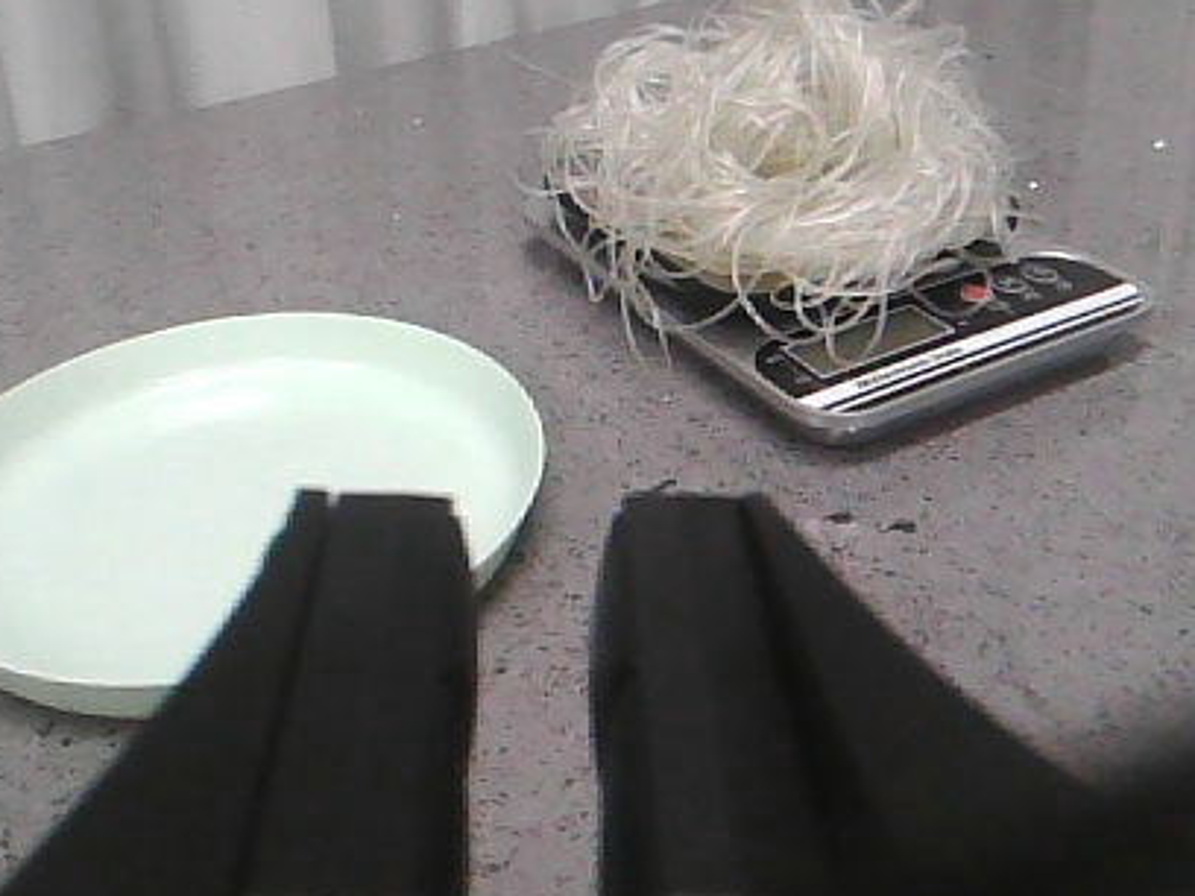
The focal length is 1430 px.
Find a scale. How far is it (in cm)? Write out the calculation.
Position in the image: (1000, 320)
Opposite edges: (713, 366), (1141, 318)
Apparent span = √((1141 - 713)² + (366 - 318)²) = 431 px
Real span ≈ 14.4 cm
Distance from the camera = focal length · real span / apparent span = 1430 · 14.4 / 431 = 47.8 cm
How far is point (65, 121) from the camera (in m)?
0.76
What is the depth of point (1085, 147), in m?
0.66
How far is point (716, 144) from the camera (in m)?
0.49
